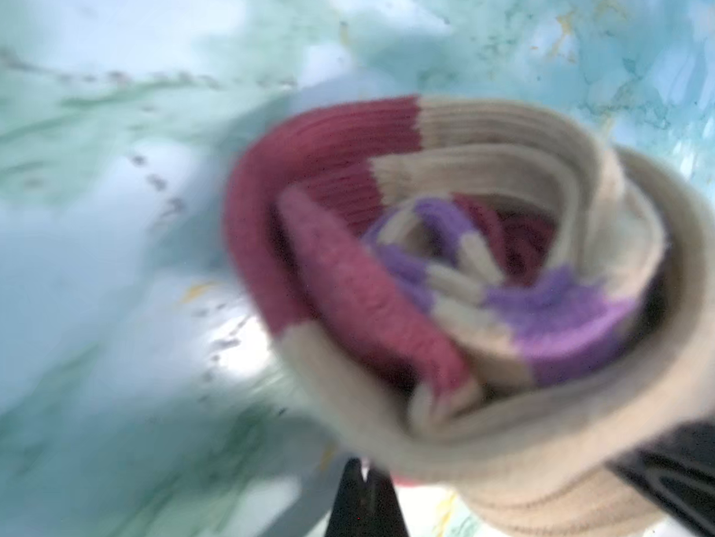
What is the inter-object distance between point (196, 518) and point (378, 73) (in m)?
0.093

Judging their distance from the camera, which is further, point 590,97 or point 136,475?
point 590,97

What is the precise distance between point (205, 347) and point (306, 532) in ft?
0.177

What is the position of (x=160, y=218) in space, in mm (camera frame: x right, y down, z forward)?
(-32, -8, 64)

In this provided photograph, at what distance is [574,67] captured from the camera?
0.130 m

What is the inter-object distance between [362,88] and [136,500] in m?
0.085

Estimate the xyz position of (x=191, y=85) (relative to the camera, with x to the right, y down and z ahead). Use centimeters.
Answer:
(-2.7, -2.8, 6.3)

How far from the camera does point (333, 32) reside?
7.6 centimetres

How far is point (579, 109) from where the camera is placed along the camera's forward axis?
13.7cm

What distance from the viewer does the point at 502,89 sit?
0.110 m

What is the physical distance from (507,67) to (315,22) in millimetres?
63

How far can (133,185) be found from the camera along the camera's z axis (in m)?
0.061

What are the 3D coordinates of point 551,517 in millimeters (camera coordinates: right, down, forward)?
(45, 53, 91)

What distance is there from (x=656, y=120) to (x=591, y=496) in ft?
0.564

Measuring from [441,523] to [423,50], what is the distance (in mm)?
133

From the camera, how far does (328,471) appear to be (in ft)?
0.316

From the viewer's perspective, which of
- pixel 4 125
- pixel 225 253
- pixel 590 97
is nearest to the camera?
pixel 4 125

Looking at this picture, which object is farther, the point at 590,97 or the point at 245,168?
the point at 590,97

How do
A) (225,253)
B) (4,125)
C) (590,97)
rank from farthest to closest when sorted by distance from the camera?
(590,97) → (225,253) → (4,125)

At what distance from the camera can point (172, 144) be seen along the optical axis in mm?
63

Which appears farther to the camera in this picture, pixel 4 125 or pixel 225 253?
pixel 225 253

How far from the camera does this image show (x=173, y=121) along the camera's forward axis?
0.063 m

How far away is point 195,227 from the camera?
68mm
